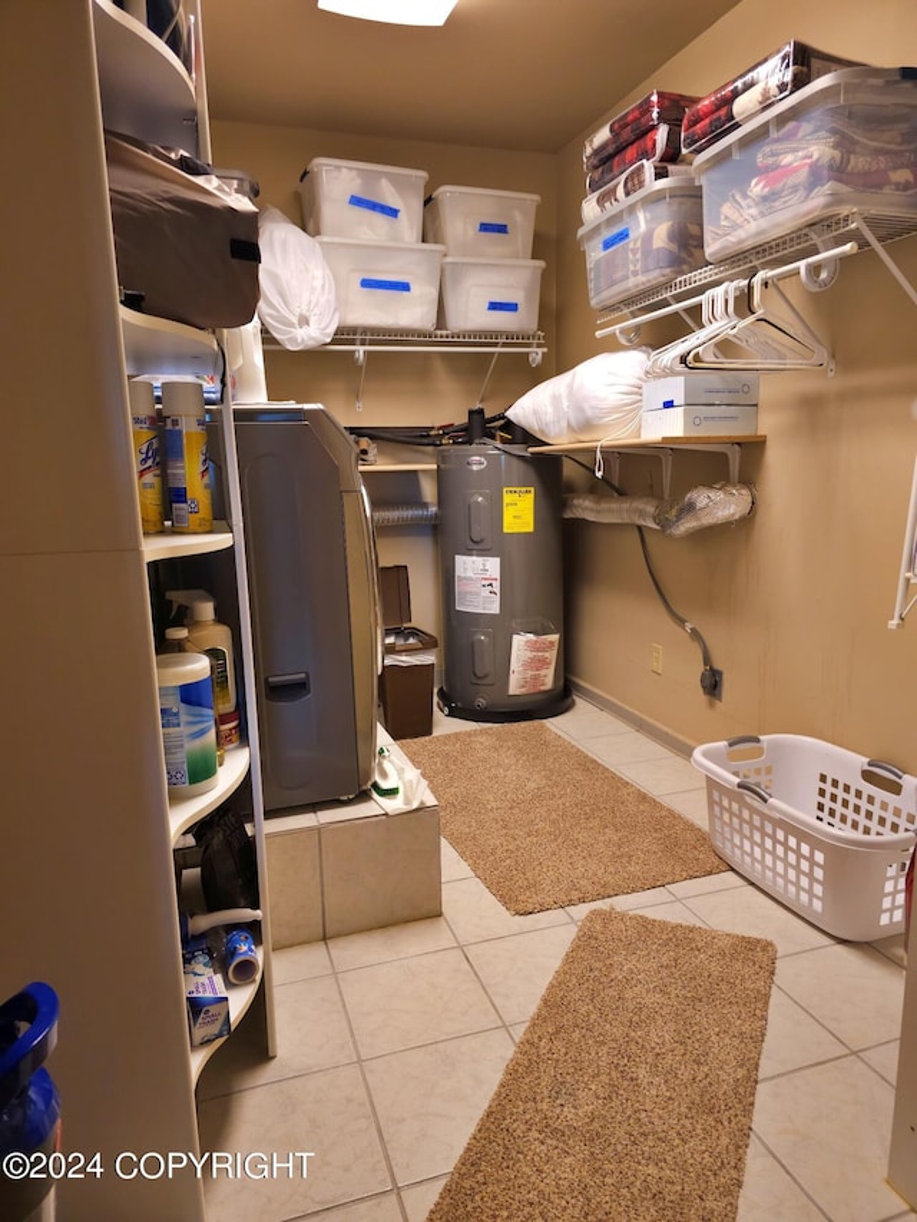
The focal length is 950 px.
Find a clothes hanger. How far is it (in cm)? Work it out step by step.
Pixel: (761, 337)
Endpoints: (685, 354), (811, 330)
Size in pixels = sqrt((811 - 685)^2 + (354 - 330)^2) = 128 px
Physical size: about 36.5 cm
Distance = focal length * physical size / size in pixels = 950 * 36.5 / 128 = 270.9 cm
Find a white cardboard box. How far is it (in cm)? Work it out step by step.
Pixel: (701, 420)
Endpoints: (641, 423), (757, 417)
Size in pixels = sqrt((757 - 641)^2 + (423 - 417)^2) = 116 px
Physical size: about 34.8 cm
Distance = focal length * physical size / size in pixels = 950 * 34.8 / 116 = 285.0 cm
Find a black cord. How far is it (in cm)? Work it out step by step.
Pixel: (655, 578)
Endpoints: (569, 454), (709, 669)
Size in pixels = sqrt((709 - 569)^2 + (669 - 454)^2) = 257 px
Physical size: about 90.7 cm
Distance = focal length * physical size / size in pixels = 950 * 90.7 / 257 = 335.3 cm
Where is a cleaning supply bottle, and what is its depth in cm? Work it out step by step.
Pixel: (146, 454)
Endpoints: (136, 378), (154, 533)
Size in pixels = sqrt((154 - 136)^2 + (533 - 378)^2) = 156 px
Physical size: about 28.1 cm
Distance = focal length * physical size / size in pixels = 950 * 28.1 / 156 = 171.1 cm
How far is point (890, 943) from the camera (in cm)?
235.5
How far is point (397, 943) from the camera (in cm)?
239.8
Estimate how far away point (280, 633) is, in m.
2.28
